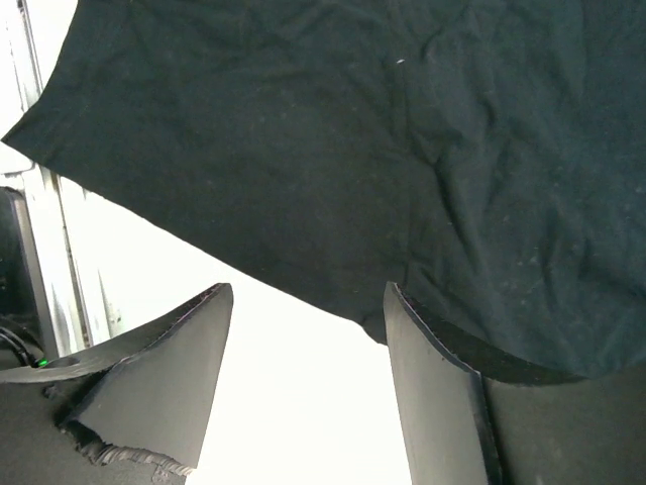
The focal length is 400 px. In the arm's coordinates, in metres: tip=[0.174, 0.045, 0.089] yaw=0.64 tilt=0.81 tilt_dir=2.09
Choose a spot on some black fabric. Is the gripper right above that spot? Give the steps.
Black fabric: pixel (445, 149)
Going straight down, the gripper lands at: (294, 266)
Offset right in the image ≈ 0.087 m
Offset up in the image ≈ 0.068 m
Image right, in the arm's axes = (cos(yaw), sin(yaw)) = (cos(0.64), sin(0.64)) = (0.802, 0.597)
Image up, in the arm's axes = (-sin(yaw), cos(yaw)) = (-0.597, 0.802)
Move = offset right × image right + offset up × image up = 0.087 × (0.802, 0.597) + 0.068 × (-0.597, 0.802) = (0.029, 0.106) m
Goal = tip + move = (0.174, 0.045) + (0.029, 0.106) = (0.203, 0.151) m
Length of the move = √(0.029² + 0.106²) = 0.110 m
Lined up (within 0.02 m)? 0.110 ≥ 0.02, so no
